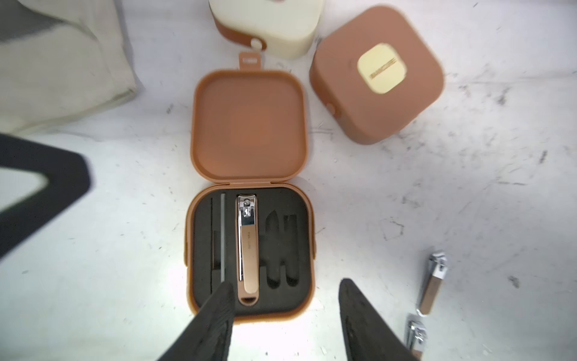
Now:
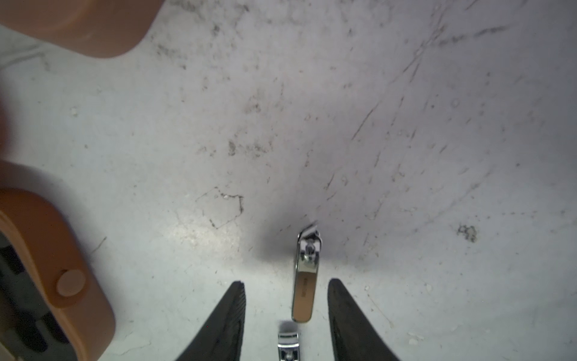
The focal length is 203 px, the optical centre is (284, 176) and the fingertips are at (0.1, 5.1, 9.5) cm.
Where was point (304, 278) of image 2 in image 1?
[434, 281]
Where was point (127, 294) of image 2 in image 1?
[322, 267]
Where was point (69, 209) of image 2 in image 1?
[314, 206]
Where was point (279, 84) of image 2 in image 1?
[430, 178]
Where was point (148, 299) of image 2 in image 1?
[333, 274]
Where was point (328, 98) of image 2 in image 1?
[451, 190]
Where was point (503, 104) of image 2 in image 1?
[527, 217]
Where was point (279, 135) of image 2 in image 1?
[427, 200]
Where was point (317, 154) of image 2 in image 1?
[442, 215]
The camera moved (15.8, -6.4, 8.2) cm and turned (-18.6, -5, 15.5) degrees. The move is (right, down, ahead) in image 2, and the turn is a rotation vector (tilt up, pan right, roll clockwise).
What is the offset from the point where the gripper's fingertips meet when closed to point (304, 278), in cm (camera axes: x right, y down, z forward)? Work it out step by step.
In image 1: (434, 281)
Lens distortion: small
Without the rotation = (434, 281) rotated by (18.6, 5, -15.5) degrees = (464, 168)
Parallax in x = 464 − 304 = 160 px
Pixels from centre = 464 − 284 = 180 px
Depth = (focal length × move right − pixels from centre × move ahead) / parallax = (203 × 15.8 − 180 × 8.2) / 160 = (3207.4 − 1476) / 160 = 1731.4 / 160 = 10.8 cm
Right of the camera ≈ 1.1 cm
Down from the camera ≈ 5.1 cm
Offset = (right, down, depth) − fingertips = (1.1, 5.1, 10.8) − (0.1, 5.1, 9.5) = (1.0, 0.0, 1.3) cm
Would the fingertips close on that exact spot? maybe
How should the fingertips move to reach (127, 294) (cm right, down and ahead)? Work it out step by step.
In image 1: (322, 267)
Lens distortion: small
Without the rotation = (322, 267) rotated by (18.6, 5, -15.5) degrees = (350, 183)
Parallax in x = 350 − 127 = 223 px
Pixels from centre = 350 − 284 = 66 px
Depth = (focal length × move right − pixels from centre × move ahead) / parallax = (203 × 15.8 − 66 × 8.2) / 223 = (3207.4 − 541.2) / 223 = 2666.2 / 223 = 12.0 cm
Right of the camera ≈ -9.3 cm
Down from the camera ≈ 6.5 cm
Offset = (right, down, depth) − fingertips = (-9.3, 6.5, 12.0) − (0.1, 5.1, 9.5) = (-9.4, 1.4, 2.5) cm
Would the fingertips close on that exact spot? no
